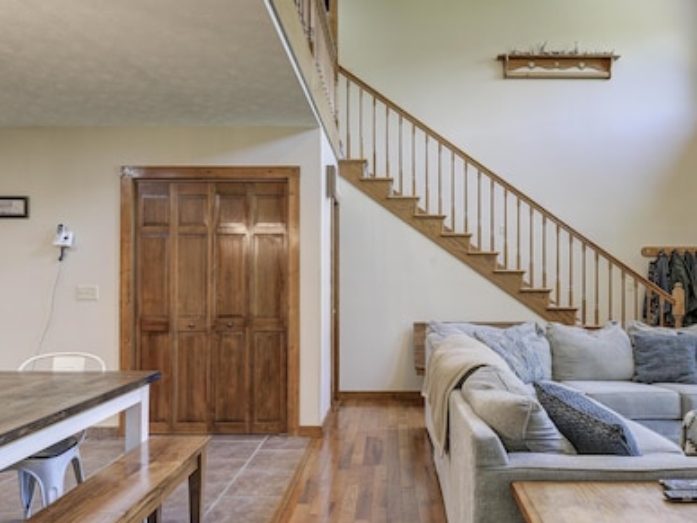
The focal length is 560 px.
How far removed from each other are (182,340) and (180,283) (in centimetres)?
46

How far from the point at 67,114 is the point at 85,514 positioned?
3282 mm

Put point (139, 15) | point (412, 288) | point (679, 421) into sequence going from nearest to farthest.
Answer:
point (139, 15) < point (679, 421) < point (412, 288)

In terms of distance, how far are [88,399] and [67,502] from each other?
379 millimetres

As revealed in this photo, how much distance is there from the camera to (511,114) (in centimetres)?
675

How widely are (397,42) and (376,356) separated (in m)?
3.81

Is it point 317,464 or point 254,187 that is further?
point 254,187

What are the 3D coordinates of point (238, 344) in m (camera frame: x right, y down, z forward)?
(-0.88, 0.67, 4.62)

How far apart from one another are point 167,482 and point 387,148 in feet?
15.8

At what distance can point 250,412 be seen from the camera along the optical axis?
15.1ft

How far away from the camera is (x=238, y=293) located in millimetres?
4653

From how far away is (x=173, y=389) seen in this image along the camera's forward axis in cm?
464

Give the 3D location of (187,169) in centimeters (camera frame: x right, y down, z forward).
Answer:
(-126, -72, 465)

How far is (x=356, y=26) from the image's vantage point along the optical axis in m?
6.96

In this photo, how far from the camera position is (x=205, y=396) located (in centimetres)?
463

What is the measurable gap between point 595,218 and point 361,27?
3663 mm

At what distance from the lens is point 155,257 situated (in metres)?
4.71

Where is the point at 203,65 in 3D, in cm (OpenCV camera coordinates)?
(-81, -112, 336)

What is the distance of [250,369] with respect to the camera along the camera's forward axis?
15.1 ft

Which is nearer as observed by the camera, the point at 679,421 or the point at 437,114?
the point at 679,421

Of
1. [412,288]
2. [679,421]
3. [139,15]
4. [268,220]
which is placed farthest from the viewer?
[412,288]

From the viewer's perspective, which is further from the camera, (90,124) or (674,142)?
(674,142)

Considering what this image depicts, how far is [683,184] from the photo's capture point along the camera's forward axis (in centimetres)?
658
